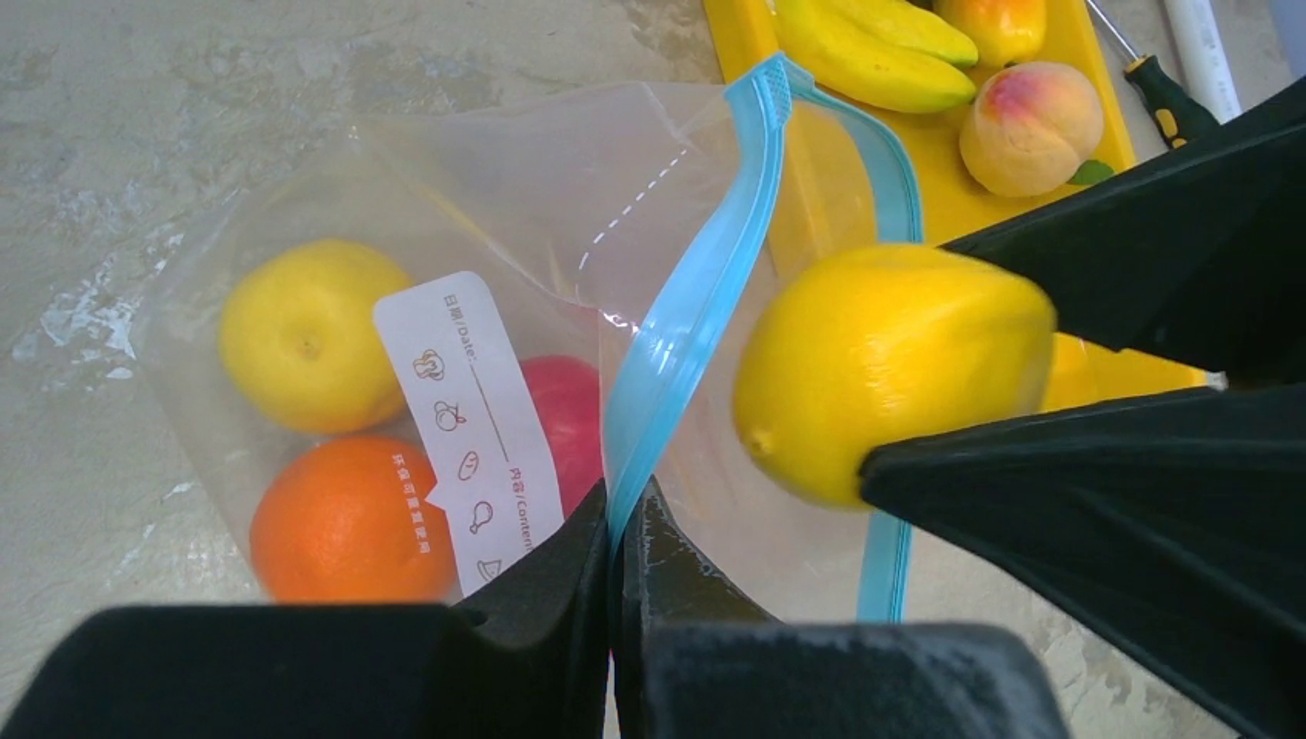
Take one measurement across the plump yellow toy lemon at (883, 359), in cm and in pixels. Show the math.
True size ≈ 7.0 cm
Edges: (741, 436), (1028, 282)
Apparent size = √((1028 - 741)² + (436 - 282)²) = 326 px
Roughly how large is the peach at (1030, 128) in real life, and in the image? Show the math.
True size ≈ 7.7 cm
Edges: (984, 82), (1076, 173)
Apparent size = √((1076 - 984)² + (173 - 82)²) = 129 px
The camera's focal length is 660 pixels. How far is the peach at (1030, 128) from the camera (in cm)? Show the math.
Depth = focal length · true size / apparent size = 660 · 7.7 / 129 = 39.4 cm
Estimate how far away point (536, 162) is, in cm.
34.1
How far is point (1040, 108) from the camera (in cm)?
36.8
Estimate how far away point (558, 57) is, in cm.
35.5
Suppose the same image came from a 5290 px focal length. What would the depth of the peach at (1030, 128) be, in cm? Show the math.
Depth = focal length · true size / apparent size = 5290 · 7.7 / 129 = 315.8 cm
